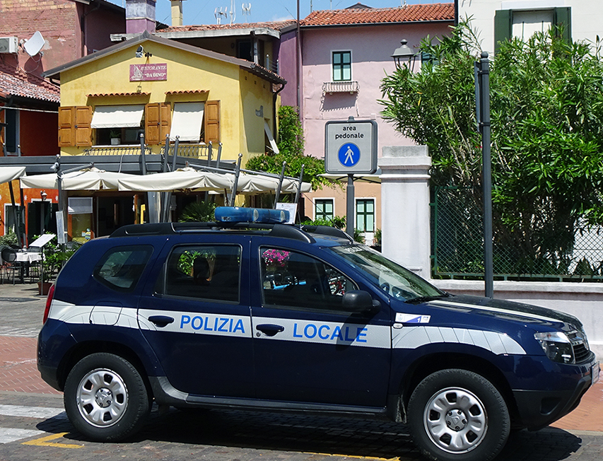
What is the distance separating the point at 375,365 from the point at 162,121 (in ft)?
82.5

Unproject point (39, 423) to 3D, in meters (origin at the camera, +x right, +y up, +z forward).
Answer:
(-2.43, -1.79, 8.31)

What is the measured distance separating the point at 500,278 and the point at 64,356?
6.14 m

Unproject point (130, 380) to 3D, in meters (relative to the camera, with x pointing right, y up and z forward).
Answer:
(-1.38, -1.21, 7.19)

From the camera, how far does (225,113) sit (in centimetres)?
3073

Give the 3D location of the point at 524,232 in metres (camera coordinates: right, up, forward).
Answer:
(2.93, -0.02, 11.67)

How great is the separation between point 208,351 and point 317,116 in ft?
94.0

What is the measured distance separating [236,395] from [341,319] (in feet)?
3.48

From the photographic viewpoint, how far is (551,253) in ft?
37.4

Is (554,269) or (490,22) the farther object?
(490,22)

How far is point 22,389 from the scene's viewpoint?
10.0 metres

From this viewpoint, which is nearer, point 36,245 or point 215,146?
point 36,245

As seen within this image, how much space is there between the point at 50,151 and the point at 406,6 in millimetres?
15034

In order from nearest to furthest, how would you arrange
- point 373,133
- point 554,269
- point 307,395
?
point 307,395 < point 373,133 < point 554,269

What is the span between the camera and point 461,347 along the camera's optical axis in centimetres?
643

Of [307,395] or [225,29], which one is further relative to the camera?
[225,29]

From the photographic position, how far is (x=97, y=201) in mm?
31680

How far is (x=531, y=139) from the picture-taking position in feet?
36.0

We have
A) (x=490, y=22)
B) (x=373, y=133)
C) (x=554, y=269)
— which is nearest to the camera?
(x=373, y=133)

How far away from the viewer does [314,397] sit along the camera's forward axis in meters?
6.77

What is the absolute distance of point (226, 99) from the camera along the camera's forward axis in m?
30.7

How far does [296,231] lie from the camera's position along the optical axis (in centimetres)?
712

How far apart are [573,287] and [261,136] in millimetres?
23014
